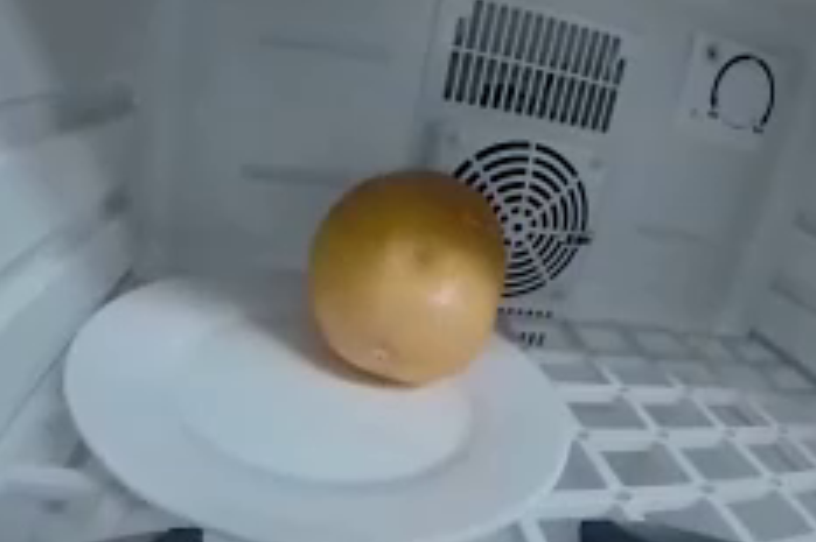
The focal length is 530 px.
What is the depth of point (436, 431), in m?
0.158
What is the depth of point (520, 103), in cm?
23.1
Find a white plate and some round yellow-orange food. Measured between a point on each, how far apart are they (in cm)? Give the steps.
White plate: at (313, 428), depth ≈ 14.9 cm
Round yellow-orange food: at (404, 281), depth ≈ 15.5 cm
Difference in the image plane ≈ 5.0 cm
Depth difference = 15.5 − 14.9 = 0.6 cm
Distance = √(difference in the image plane² + depth difference²) = √(5.0² + 0.6²) = 5.0 cm
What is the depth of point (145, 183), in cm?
21.2
